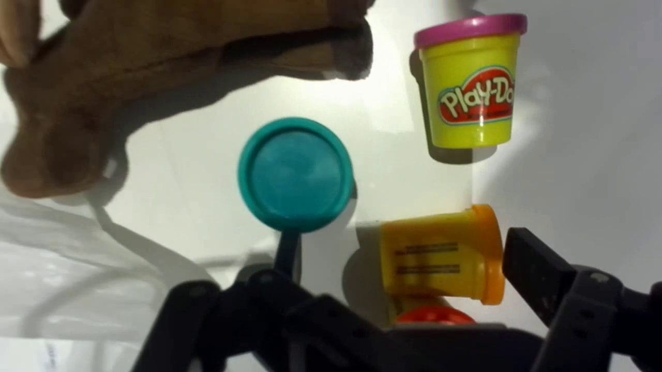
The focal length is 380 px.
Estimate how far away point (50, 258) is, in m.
0.165
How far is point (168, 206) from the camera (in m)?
0.227
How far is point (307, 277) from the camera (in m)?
0.228
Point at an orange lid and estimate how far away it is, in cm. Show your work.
Location: (428, 314)
Opposite edges: (402, 314), (468, 315)
Size in pixels = √((468 - 402)² + (315 - 314)²) = 66 px
Physical size ≈ 3.1 cm
Distance from the camera = focal length · physical size / size in pixels = 380 · 3.1 / 66 = 17.8 cm
